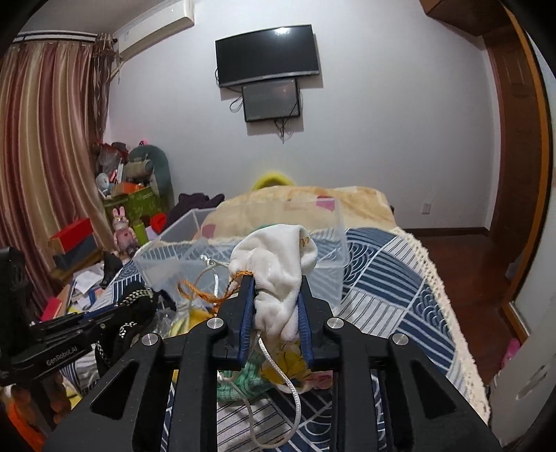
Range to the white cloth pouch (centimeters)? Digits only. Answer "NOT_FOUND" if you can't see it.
12.1

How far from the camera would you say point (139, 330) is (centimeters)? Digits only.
17.0

